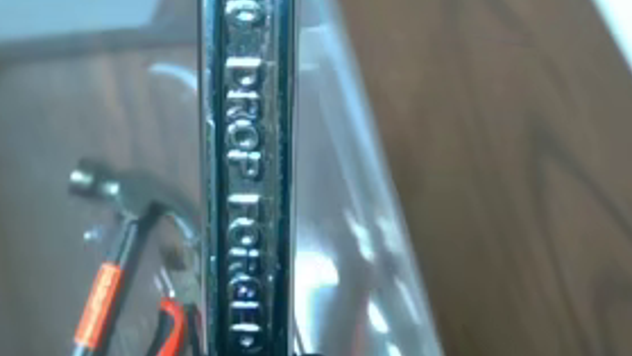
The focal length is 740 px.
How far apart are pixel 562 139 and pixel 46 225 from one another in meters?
0.299

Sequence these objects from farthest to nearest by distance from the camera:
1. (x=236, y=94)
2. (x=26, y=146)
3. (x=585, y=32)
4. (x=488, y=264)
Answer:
1. (x=585, y=32)
2. (x=488, y=264)
3. (x=26, y=146)
4. (x=236, y=94)

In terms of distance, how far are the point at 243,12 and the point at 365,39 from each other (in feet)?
1.124

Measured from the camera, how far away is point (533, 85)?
0.450 metres

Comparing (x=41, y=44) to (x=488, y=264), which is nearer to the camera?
(x=41, y=44)

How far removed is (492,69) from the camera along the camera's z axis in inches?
17.32

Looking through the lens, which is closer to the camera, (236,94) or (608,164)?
(236,94)

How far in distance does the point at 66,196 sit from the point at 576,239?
283mm

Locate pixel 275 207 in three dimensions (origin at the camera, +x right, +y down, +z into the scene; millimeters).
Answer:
(-4, 3, 77)

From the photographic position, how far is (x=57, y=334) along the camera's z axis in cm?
30.4

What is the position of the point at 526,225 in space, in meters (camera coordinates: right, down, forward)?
(0.115, 0.026, 0.421)

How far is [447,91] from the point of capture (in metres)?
0.421

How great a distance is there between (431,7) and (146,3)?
18.8 cm

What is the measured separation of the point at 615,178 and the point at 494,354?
0.141m

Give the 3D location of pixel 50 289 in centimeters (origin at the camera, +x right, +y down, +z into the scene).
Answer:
(-11.4, 4.7, 30.7)

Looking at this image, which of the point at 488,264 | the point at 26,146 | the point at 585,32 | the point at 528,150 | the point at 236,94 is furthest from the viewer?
the point at 585,32

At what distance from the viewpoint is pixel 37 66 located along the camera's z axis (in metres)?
0.326

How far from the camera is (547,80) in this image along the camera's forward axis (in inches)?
17.91

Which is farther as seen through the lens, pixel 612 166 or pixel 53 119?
pixel 612 166

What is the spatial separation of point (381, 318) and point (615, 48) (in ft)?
0.820

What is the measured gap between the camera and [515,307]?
405 mm

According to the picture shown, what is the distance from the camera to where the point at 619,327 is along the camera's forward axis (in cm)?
43.1

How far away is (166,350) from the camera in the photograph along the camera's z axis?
31.9 centimetres
